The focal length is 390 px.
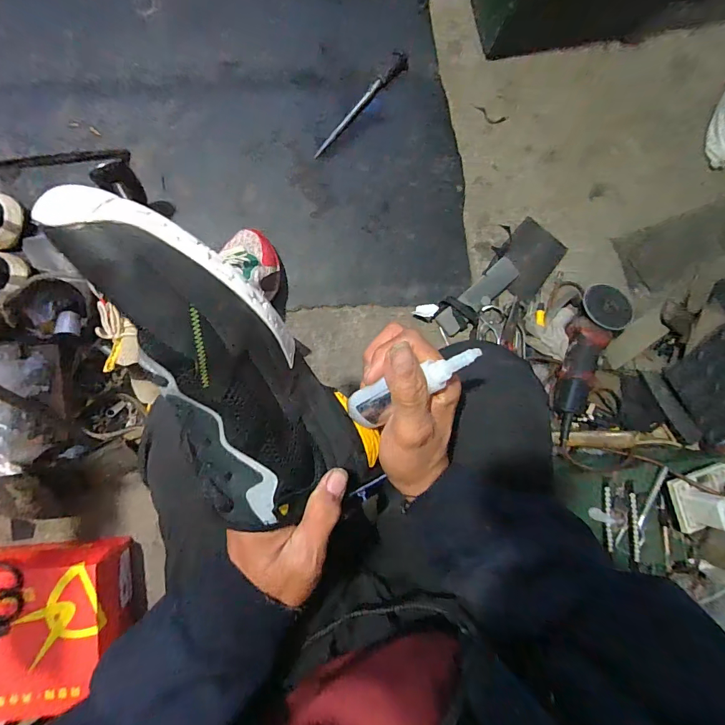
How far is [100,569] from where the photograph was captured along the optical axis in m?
0.571

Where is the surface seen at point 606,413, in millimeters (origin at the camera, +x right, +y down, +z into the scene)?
(460, 96, 737)

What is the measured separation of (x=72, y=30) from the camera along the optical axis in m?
0.667

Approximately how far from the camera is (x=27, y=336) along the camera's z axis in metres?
0.593

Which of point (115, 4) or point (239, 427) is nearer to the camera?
point (239, 427)

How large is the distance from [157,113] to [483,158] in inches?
24.01

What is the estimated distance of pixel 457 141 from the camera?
773mm

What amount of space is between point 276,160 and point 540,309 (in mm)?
583

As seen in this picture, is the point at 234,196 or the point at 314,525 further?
the point at 234,196

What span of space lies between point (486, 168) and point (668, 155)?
0.382 m

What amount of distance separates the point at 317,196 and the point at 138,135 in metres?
0.329

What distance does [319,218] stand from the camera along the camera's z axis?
0.742 m

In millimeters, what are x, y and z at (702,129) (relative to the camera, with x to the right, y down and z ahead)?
(673, -462, 774)

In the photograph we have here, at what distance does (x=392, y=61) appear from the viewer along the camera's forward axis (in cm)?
72.4

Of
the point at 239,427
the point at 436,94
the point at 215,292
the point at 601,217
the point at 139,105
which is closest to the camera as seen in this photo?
the point at 215,292

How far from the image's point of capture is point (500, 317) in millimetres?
775

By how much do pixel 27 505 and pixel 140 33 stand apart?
797mm

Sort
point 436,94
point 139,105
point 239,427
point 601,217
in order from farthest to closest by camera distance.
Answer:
point 601,217 → point 436,94 → point 139,105 → point 239,427

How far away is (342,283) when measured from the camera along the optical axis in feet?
2.460

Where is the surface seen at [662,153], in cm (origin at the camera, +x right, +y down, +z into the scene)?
(61.7, -43.0, 80.2)

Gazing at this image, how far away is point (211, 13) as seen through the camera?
69.0cm

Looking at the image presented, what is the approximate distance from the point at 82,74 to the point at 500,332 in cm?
88.0

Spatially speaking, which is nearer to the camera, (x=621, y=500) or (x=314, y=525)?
(x=314, y=525)
